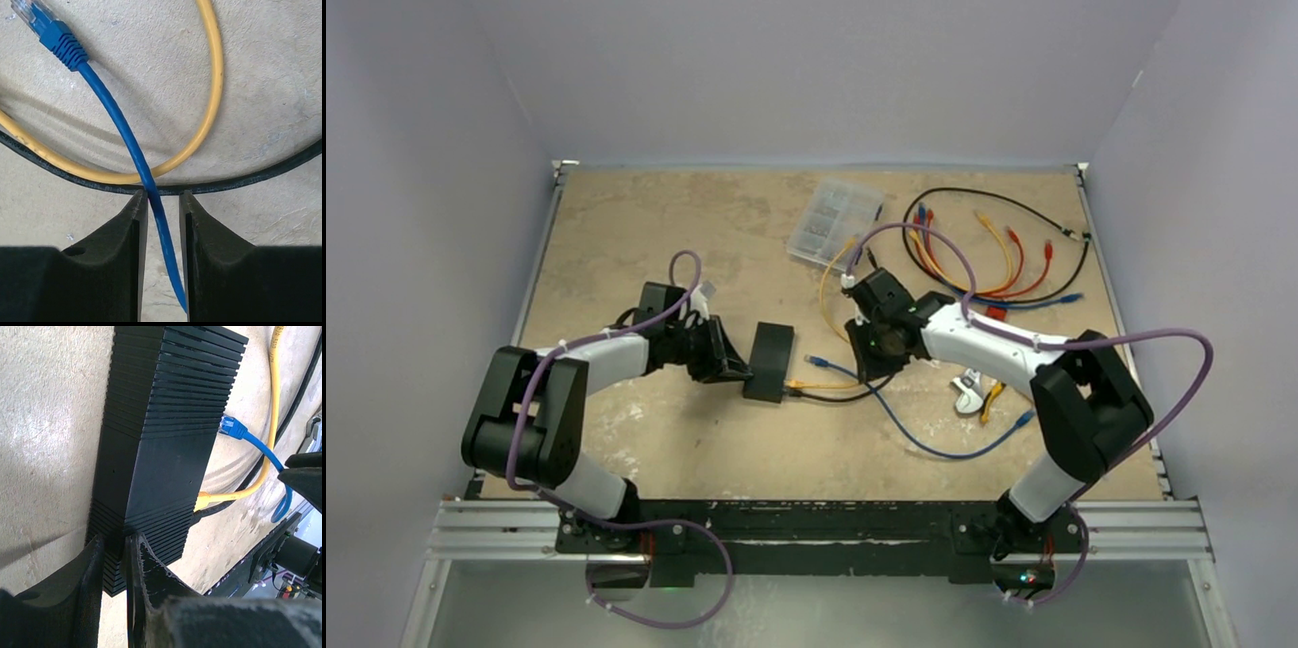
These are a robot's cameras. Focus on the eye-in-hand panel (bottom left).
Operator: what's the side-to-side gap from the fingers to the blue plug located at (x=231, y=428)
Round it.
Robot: Close to 8 cm right.
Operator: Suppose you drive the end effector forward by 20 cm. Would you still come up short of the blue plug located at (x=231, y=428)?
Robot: No.
